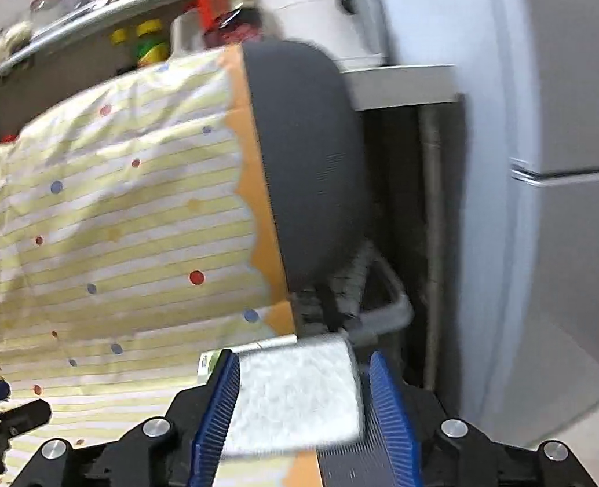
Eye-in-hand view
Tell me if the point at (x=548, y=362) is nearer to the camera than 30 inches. yes
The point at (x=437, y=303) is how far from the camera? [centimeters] From the viewpoint of this photo, the point at (x=437, y=303) is 55.6 centimeters away.
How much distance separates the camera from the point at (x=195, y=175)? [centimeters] From where the picture was taken, the point at (x=195, y=175) is about 33.5 centimeters away.
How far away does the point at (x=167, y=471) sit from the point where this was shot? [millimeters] Seen from the camera, the point at (x=167, y=471) lies at a depth of 60 millimeters.
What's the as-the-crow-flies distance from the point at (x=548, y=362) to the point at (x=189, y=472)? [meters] The distance of the point at (x=548, y=362) from the point at (x=189, y=472) is about 0.582 meters.
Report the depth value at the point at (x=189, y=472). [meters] Measured from the camera, the point at (x=189, y=472) is 0.060 meters away.
